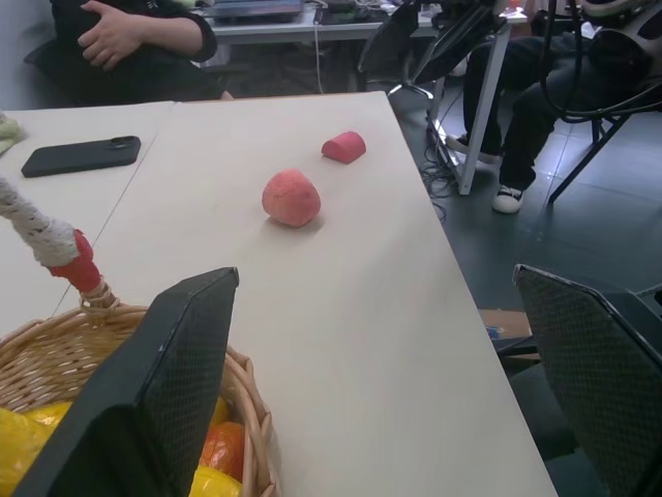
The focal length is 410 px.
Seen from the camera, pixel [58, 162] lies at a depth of 59.5 centimeters.
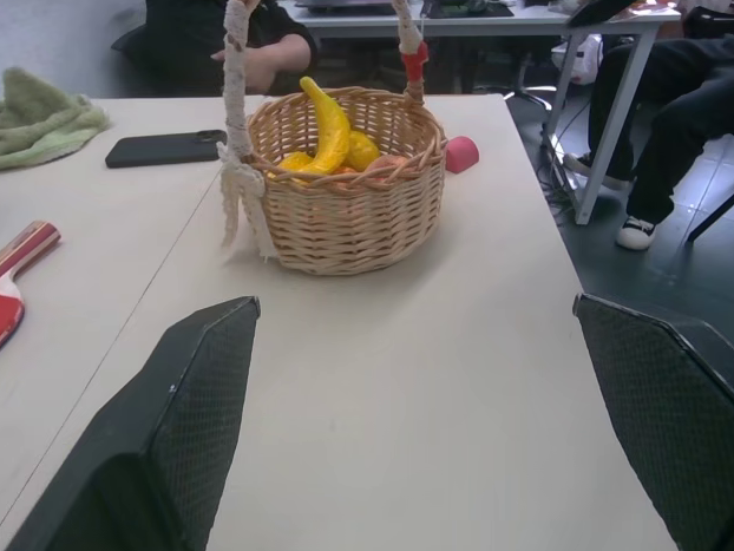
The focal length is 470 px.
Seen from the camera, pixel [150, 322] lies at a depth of 39.4 centimeters.
